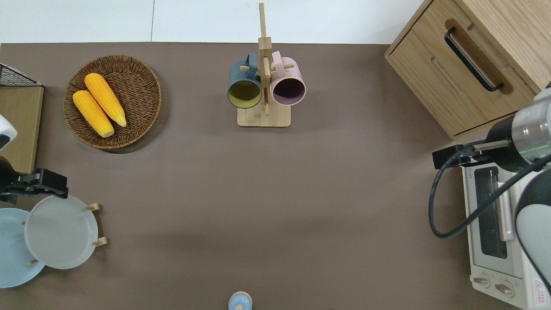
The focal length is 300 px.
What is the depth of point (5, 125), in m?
0.394
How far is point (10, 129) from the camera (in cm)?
39.6
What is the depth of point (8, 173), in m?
0.437
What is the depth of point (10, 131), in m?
0.396
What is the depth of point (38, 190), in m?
0.491
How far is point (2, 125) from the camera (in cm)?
39.2
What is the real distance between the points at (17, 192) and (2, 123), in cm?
13.2
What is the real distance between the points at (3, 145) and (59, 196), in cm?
16.2
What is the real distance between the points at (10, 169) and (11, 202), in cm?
14.1
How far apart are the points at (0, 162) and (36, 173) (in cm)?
4.6
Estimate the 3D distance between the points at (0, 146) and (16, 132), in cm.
2.5
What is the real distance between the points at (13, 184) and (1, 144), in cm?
8.8
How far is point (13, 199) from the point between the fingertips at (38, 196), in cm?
4.2
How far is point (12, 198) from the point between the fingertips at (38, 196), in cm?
4.3
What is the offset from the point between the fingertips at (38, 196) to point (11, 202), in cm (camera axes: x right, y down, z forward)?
-4.1, 0.9, -1.1
